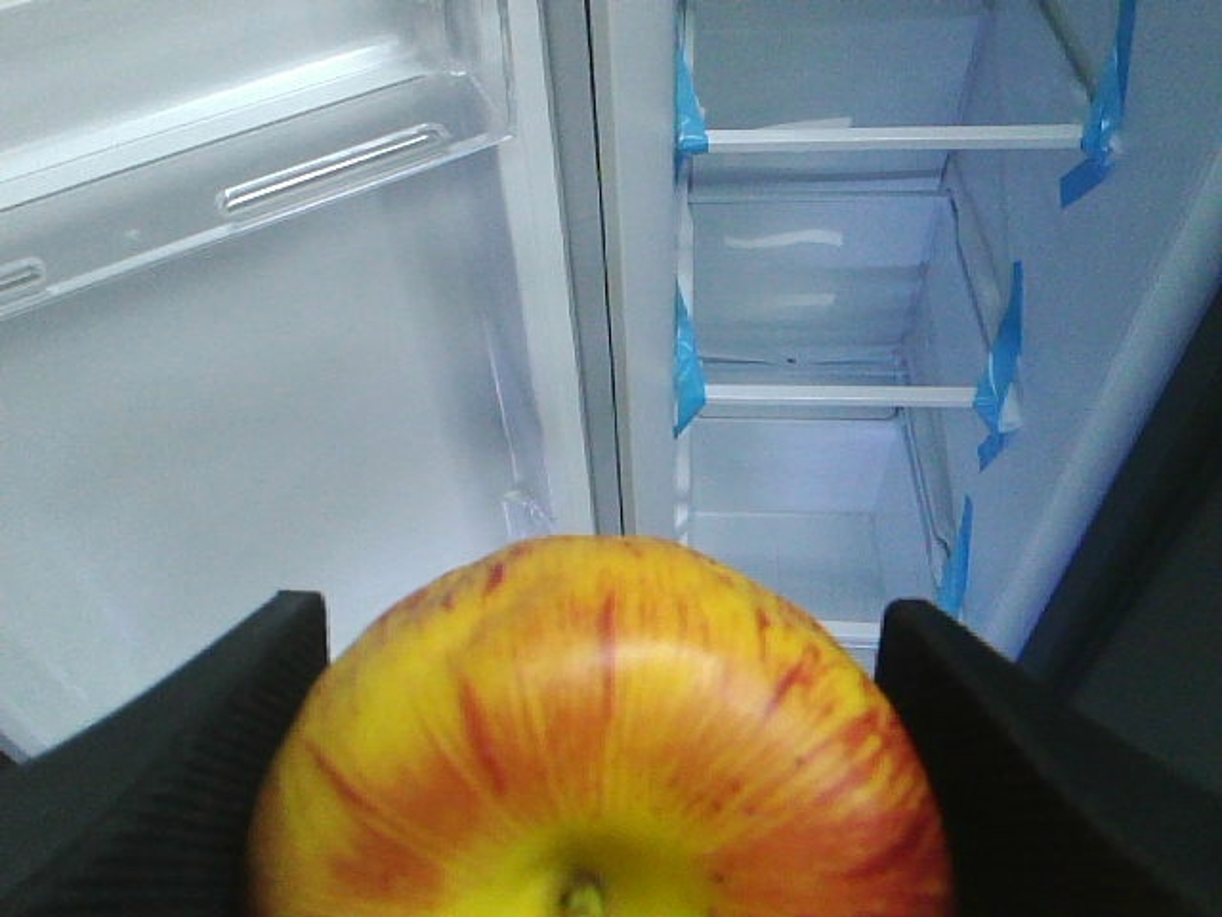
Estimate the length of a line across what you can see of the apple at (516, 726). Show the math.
True size ≈ 6.0 cm
Edge pixels: (293, 726), (902, 726)
Size in pixels = 902 − 293 = 609 px
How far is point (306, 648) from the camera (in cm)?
10.8
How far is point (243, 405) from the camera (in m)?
0.447
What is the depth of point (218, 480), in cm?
46.6
